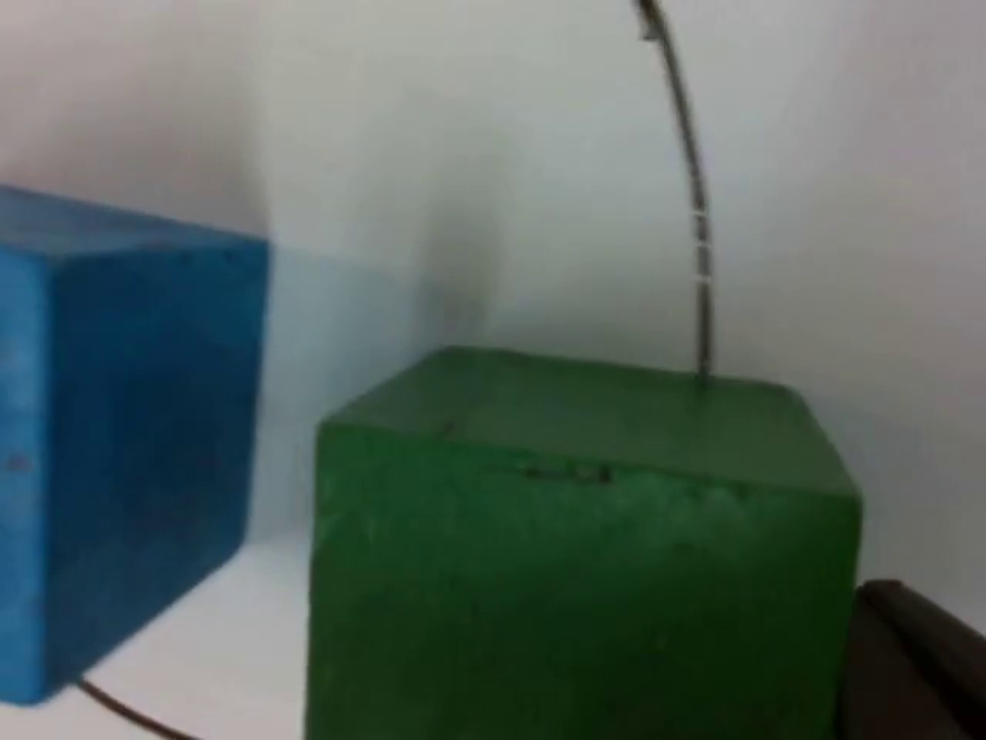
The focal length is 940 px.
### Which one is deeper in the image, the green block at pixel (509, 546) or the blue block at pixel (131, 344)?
blue block

